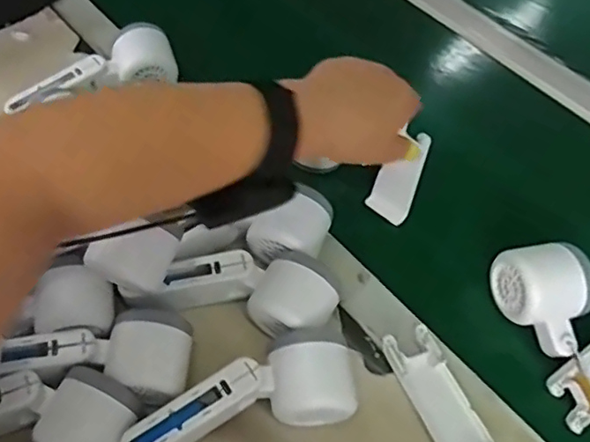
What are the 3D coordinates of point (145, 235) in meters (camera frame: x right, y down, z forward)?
(-0.108, 0.010, 0.393)

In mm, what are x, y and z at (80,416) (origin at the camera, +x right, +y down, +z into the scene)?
(-139, 126, 352)

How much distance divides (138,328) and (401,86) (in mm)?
249

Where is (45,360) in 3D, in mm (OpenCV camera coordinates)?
(-173, 97, 376)

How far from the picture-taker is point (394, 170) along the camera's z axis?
0.526 metres

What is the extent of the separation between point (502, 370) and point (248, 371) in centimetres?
23.1

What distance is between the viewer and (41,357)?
375 mm

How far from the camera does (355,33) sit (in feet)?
2.842

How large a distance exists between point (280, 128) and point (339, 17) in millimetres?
591

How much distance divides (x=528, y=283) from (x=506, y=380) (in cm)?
9.3

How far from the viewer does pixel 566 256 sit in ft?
1.512

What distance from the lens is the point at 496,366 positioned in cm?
50.1

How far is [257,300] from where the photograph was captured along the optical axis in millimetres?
427

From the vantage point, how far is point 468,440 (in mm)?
415

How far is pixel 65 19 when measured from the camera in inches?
24.03

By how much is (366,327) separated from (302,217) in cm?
10.1

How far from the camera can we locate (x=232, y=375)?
1.260ft

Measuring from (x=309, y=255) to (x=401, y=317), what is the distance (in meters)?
0.090
